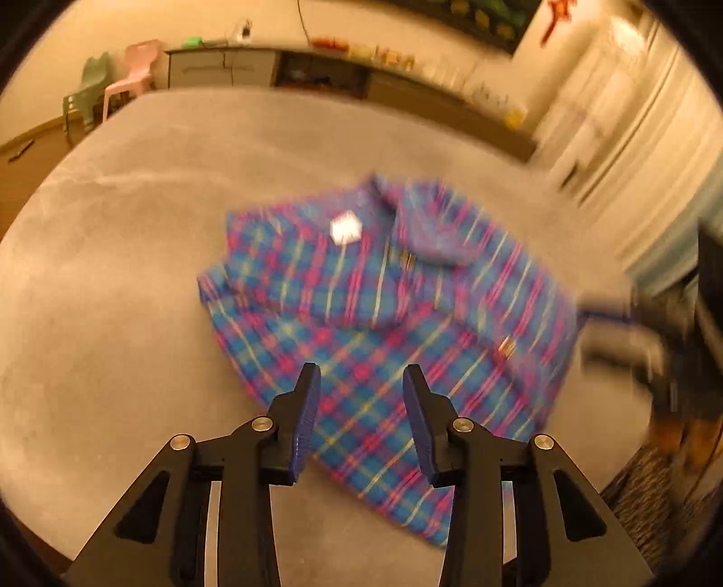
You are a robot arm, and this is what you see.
Of the point at (312, 133) and the point at (425, 293), which is a longer way from the camera?
The point at (312, 133)
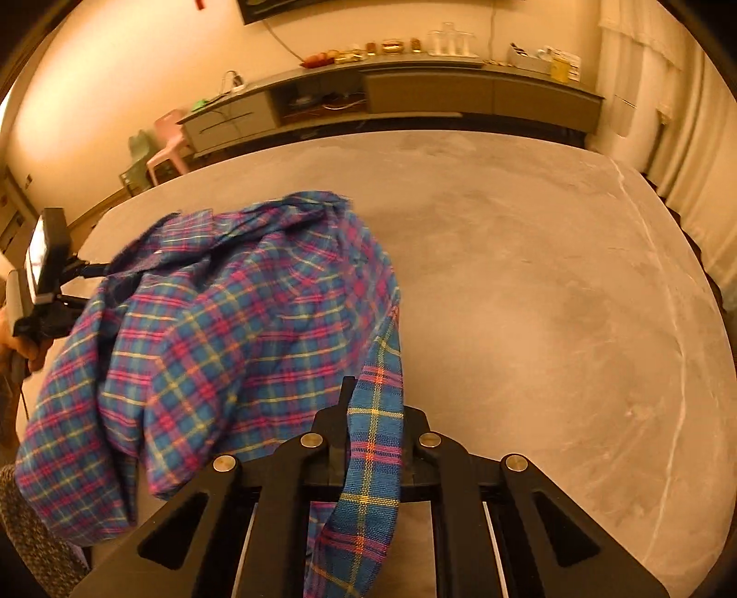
Of the point at (204, 163) and the point at (282, 515), which is a longer way from the camera?
The point at (204, 163)
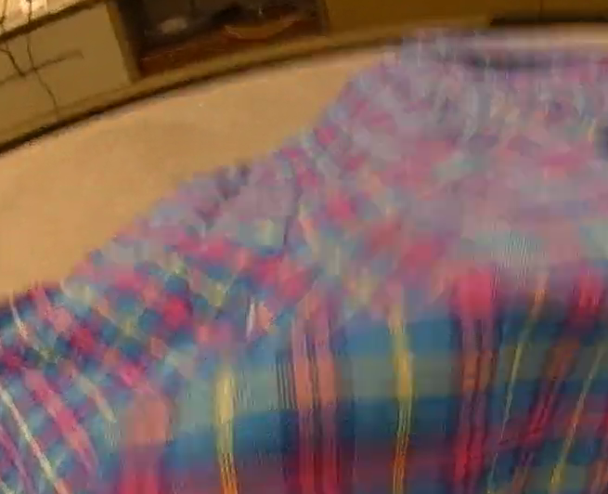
Of the point at (400, 384) and the point at (200, 80), which is a longer way from the camera?
The point at (200, 80)
